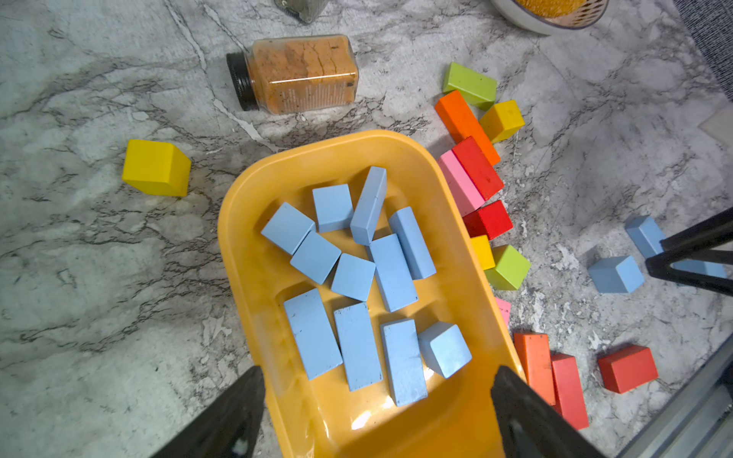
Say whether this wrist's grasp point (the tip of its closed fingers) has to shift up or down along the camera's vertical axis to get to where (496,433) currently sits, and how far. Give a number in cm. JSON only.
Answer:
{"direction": "down", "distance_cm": 8.7}

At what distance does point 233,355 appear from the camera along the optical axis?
201mm

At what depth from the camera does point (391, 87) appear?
10.92 inches

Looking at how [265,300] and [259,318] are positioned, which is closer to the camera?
[259,318]

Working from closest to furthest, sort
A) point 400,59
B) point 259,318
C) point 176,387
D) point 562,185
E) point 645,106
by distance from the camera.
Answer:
point 259,318 < point 176,387 < point 400,59 < point 562,185 < point 645,106

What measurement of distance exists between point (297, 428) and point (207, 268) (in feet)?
0.43

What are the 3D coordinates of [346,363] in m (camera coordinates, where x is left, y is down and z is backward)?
(0.022, 0.096, -0.202)

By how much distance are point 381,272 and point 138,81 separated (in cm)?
26.0

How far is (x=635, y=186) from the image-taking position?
0.34 meters

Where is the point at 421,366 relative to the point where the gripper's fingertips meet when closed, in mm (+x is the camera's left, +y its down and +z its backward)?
(-39, 54, -118)

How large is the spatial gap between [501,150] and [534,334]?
0.619 feet

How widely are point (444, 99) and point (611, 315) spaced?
0.29 metres

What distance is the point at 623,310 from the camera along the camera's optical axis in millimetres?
295

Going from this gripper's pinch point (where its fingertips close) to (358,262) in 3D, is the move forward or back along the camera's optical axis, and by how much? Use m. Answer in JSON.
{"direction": "forward", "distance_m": 0.108}

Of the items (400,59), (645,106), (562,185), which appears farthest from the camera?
(645,106)

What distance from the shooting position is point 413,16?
302 mm

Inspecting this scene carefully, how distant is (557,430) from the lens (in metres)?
0.07

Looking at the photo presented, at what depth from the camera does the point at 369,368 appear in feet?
0.67

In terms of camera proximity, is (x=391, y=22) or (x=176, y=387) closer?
(x=176, y=387)

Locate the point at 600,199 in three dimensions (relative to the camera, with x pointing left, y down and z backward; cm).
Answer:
(-28.0, -3.9, -31.8)

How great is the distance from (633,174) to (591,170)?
73 mm

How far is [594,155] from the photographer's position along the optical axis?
32.8 cm

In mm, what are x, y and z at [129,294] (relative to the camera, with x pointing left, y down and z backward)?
(185, 43, -192)

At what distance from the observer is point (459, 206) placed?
0.26 metres

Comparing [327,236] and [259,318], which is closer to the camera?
[259,318]

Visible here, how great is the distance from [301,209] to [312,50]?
0.416 ft

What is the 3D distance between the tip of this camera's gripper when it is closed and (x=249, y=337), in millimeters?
91
